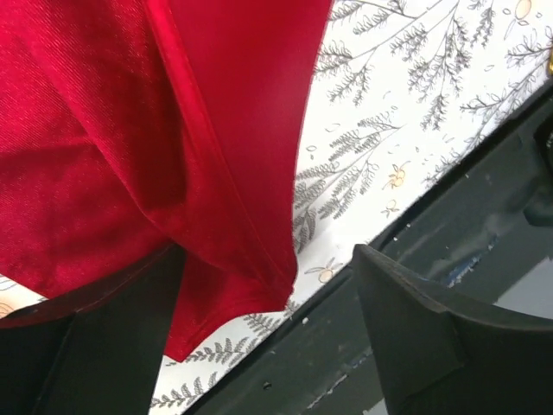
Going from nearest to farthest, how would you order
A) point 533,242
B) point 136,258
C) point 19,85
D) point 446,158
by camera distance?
point 19,85 → point 136,258 → point 446,158 → point 533,242

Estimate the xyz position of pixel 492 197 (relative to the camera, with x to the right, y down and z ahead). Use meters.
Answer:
(0.136, -0.008, 0.205)

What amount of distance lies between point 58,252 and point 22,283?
0.062 ft

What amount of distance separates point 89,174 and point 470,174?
193 millimetres

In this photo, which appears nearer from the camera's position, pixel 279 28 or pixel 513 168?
pixel 279 28

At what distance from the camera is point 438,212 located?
195mm

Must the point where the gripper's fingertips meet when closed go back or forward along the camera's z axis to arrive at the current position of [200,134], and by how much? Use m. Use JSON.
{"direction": "back", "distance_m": 0.023}

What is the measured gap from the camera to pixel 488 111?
17.6 centimetres

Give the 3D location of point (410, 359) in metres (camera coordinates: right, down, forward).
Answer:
(0.038, 0.040, 0.089)

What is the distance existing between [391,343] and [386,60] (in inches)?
4.53

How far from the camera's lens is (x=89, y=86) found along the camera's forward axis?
0.105 m

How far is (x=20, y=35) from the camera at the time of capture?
0.330ft

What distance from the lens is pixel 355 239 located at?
0.600ft

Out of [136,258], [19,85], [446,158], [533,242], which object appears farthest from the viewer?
[533,242]

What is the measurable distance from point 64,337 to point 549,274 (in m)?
0.327

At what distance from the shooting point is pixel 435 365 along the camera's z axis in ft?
0.250

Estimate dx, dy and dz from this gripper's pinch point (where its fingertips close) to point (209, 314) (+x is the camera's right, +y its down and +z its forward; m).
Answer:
(-0.028, 0.033, 0.017)

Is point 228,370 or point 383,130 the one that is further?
point 228,370

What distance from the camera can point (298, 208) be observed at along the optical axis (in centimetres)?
16.3

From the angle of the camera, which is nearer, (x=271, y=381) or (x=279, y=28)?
(x=279, y=28)

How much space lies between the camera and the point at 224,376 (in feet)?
0.639

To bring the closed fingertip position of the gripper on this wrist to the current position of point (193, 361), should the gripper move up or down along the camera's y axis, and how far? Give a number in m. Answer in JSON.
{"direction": "down", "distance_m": 0.063}

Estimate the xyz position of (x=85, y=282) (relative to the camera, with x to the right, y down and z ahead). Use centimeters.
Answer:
(-7.7, 3.0, 14.1)

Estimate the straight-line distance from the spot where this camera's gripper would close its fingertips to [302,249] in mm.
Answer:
31

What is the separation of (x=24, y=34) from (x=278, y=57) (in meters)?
0.082

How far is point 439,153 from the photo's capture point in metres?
0.177

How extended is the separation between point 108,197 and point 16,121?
0.038m
